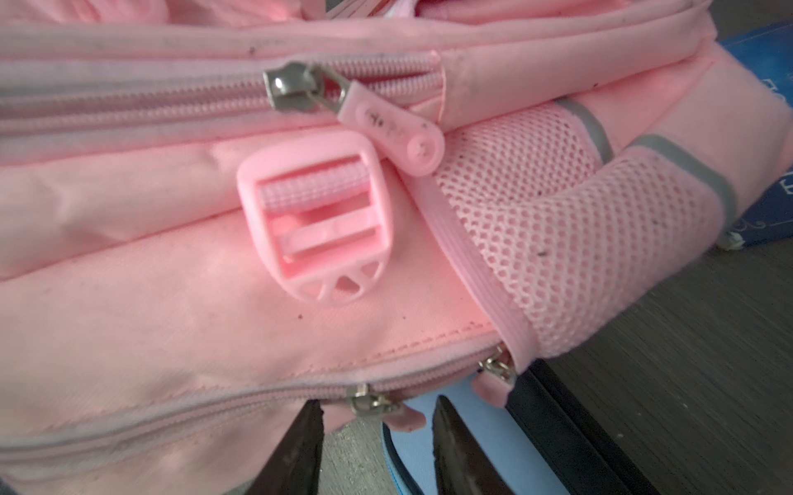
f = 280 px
For alignment with the grey strip at pixel (571, 105), is a rightward move of the end effector required?
[A] No
[B] Yes
-> B
How far must the jaws travel forward to reach the level of the grey strip at pixel (571, 105)?
[A] 4.0 cm
[B] 7.3 cm
[C] 2.1 cm
[D] 1.1 cm
-> A
Which way, up or down in its own camera frame, should the end effector shift to point directly at the grey strip at pixel (571, 105)?
[A] up
[B] down
-> A
